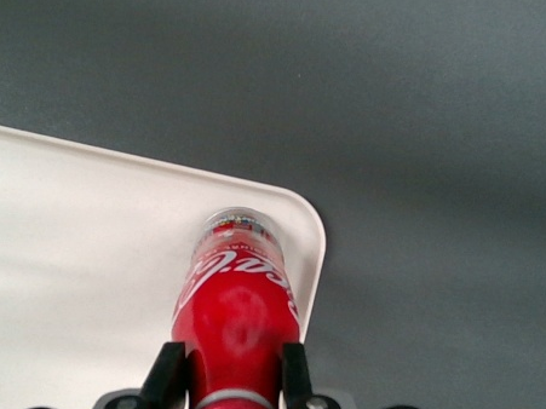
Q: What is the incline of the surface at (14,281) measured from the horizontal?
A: roughly 1 degree
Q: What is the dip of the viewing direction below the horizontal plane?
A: roughly 85 degrees
